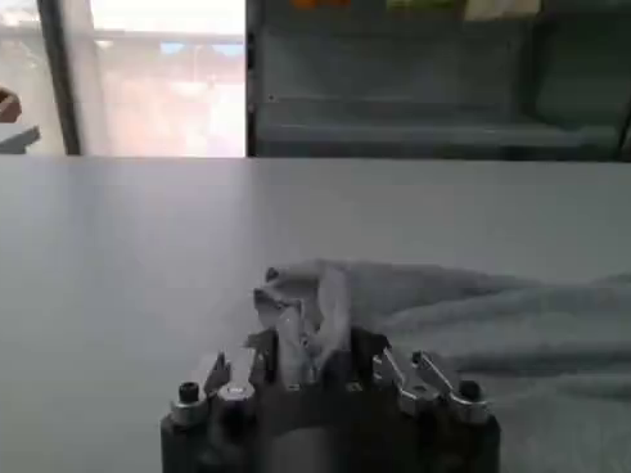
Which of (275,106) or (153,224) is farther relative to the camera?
(275,106)

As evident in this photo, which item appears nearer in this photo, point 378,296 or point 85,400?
point 85,400

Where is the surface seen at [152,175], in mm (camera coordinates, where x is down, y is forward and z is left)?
(-70, 474, 187)

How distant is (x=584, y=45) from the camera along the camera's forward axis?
123.3cm

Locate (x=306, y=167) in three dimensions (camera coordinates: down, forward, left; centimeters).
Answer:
(-8.6, 53.2, 1.2)

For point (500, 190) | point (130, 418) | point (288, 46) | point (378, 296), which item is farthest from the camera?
point (288, 46)

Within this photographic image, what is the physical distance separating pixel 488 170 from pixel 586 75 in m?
0.920

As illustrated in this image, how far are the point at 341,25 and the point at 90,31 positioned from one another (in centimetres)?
89.0

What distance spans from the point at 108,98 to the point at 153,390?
1.648 m

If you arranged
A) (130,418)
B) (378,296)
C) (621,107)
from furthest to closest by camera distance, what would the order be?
(621,107)
(378,296)
(130,418)

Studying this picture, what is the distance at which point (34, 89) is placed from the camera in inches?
60.41

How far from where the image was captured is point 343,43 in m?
1.371

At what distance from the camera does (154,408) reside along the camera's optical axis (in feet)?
0.598

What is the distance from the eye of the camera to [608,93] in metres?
1.154

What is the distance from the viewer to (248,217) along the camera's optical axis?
378 mm

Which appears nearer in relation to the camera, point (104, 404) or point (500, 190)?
point (104, 404)

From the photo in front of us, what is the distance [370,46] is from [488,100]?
470 mm

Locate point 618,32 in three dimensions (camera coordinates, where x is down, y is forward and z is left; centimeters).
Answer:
(-51.8, 112.7, -76.9)

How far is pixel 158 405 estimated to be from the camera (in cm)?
18.3

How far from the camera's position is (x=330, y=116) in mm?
1224

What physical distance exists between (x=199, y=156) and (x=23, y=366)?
1.551 meters

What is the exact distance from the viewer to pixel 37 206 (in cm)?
37.6

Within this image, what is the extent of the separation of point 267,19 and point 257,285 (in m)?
1.259
